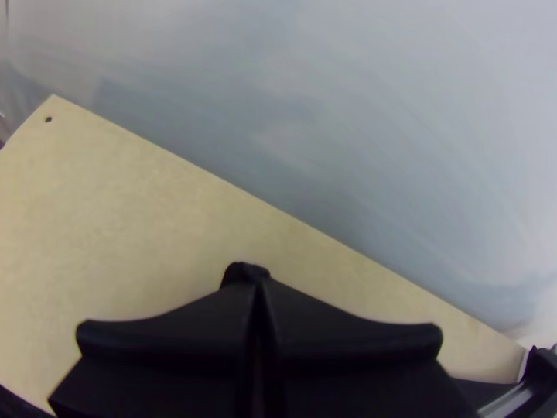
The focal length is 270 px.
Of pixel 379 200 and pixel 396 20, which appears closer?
pixel 396 20

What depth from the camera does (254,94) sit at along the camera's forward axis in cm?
27.8

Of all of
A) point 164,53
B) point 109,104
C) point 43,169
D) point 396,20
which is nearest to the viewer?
point 43,169

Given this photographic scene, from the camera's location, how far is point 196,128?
337 mm

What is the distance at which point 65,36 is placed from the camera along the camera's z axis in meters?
0.235

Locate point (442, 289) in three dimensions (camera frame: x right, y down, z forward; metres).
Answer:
(0.366, 0.173, 0.492)

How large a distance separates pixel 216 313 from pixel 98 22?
0.376 metres

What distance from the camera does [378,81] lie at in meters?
0.228

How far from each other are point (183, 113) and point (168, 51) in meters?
0.090

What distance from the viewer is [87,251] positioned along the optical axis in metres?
0.142

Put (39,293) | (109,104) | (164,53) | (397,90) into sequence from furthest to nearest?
(109,104) > (164,53) > (397,90) > (39,293)

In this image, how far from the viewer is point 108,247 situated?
0.493ft

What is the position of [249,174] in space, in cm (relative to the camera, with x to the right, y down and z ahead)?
(-4.1, -5.0, 38.1)

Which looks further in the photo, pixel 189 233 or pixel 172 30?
pixel 172 30

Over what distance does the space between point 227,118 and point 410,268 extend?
0.416m

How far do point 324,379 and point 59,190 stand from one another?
0.669 feet

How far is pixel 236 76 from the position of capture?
0.265 meters

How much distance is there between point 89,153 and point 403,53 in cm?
28.4

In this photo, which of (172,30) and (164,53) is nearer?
(172,30)

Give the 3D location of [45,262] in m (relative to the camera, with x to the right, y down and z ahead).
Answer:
(-0.153, 0.035, 0.124)

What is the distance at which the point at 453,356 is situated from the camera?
0.250 meters

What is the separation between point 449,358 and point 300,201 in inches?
12.21

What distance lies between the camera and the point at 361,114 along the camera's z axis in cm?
26.5
